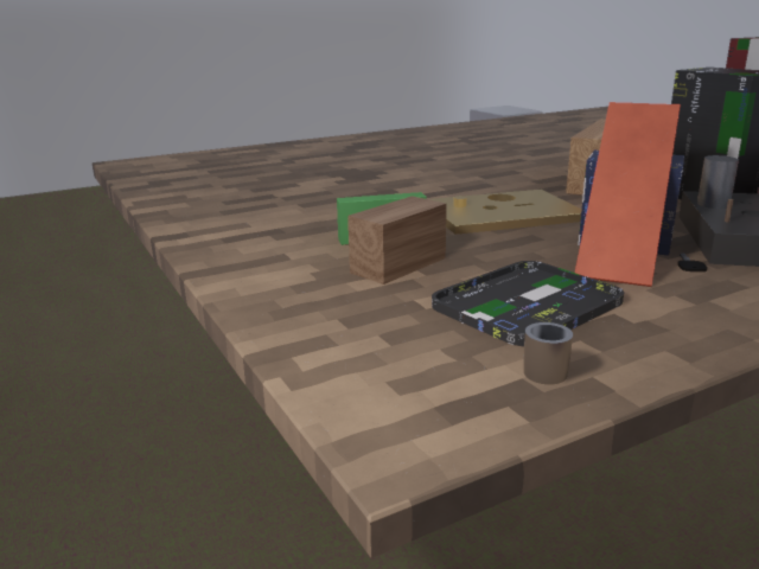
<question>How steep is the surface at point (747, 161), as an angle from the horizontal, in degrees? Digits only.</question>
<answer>90</answer>
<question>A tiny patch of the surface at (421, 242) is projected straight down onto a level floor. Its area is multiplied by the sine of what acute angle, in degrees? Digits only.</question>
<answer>0</answer>
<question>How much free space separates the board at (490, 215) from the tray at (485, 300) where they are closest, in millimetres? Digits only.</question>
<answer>137</answer>
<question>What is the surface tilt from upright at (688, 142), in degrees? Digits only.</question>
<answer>0</answer>
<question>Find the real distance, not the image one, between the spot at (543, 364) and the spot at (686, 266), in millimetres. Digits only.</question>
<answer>314</answer>
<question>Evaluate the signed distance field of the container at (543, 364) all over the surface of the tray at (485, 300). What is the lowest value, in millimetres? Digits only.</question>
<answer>28</answer>
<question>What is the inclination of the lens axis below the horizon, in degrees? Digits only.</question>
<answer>22</answer>
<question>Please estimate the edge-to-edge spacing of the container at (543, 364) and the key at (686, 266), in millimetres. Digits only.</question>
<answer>274</answer>
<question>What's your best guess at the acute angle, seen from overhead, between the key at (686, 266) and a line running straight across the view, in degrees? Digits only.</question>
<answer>82</answer>
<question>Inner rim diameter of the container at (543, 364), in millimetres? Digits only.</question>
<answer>27</answer>
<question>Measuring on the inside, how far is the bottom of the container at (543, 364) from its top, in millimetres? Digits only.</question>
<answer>33</answer>
